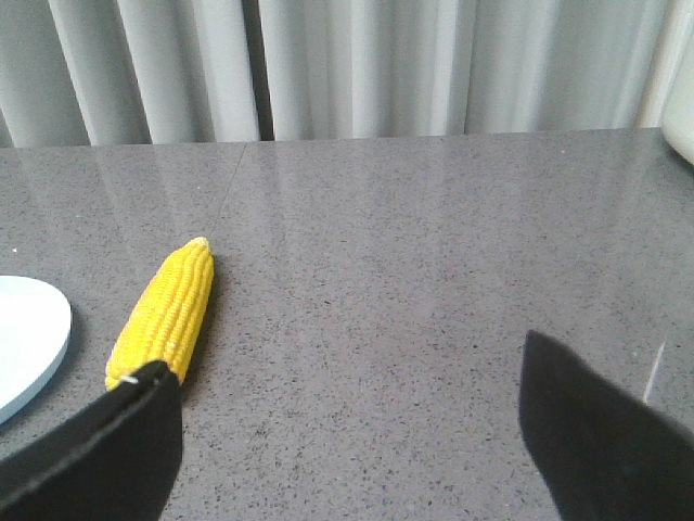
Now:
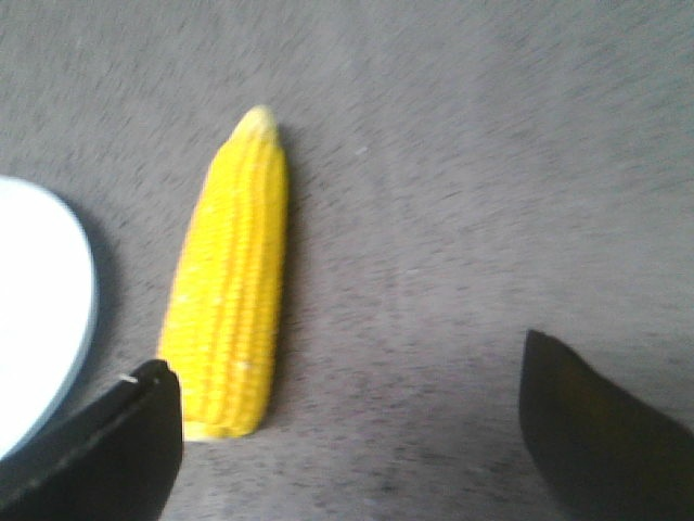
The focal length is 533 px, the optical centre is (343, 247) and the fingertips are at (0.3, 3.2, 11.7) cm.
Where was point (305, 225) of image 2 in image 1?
[224, 302]
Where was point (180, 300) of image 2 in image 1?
[136, 315]
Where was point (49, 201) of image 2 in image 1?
[46, 287]
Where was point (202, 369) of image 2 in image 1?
[146, 342]
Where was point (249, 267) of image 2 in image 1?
[184, 300]
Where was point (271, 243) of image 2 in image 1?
[200, 295]
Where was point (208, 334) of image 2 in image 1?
[153, 326]
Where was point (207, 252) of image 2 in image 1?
[158, 290]
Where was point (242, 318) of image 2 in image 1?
[176, 323]
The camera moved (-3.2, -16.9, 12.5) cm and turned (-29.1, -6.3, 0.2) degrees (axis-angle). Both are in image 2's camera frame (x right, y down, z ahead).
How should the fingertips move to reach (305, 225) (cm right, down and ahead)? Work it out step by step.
In image 1: (224, 302)
Lens distortion: small
Corrected for the turn = (224, 302) rotated by (29.1, 6.3, -0.2) degrees = (278, 20)
Shift in y = 20 - 225 = -205 px
Pixels from centre = 20 - 247 = -227 px
Depth = (focal length * move down - pixels from centre * move ahead) / shift = (533 * (-16.9) - (-227) * 12.5) / (-205) = (-9007.7 - (-2837.5)) / (-205) = -6170.2 / (-205) = 30.1 cm
Right of the camera = (x - centre x) * depth / focal length = (305 - 343) * 30.1 / 533 = -2.1 cm
Down from the camera = (y - centre y) * depth / focal length = (225 - 247) * 30.1 / 533 = -1.2 cm
From the fingertips = (right, down, depth) - fingertips = (-2.1, -1.2, 30.1) - (0.3, 3.2, 11.7) = (-2.4, -4.4, 18.4) cm
Between the fingers? no
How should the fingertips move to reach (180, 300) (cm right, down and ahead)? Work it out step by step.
In image 1: (136, 315)
Lens distortion: small
Corrected for the turn = (136, 315) rotated by (29.1, 6.3, -0.2) degrees = (190, 37)
Shift in y = 37 - 300 = -263 px
Pixels from centre = 37 - 247 = -210 px
Depth = (focal length * move down - pixels from centre * move ahead) / shift = (533 * (-16.9) - (-210) * 12.5) / (-263) = (-9007.7 - (-2625)) / (-263) = -6382.7 / (-263) = 24.3 cm
Right of the camera = (x - centre x) * depth / focal length = (180 - 343) * 24.3 / 533 = -7.4 cm
Down from the camera = (y - centre y) * depth / focal length = (300 - 247) * 24.3 / 533 = 2.4 cm
From the fingertips = (right, down, depth) - fingertips = (-7.4, 2.4, 24.3) - (0.3, 3.2, 11.7) = (-7.7, -0.8, 12.6) cm
Between the fingers? no
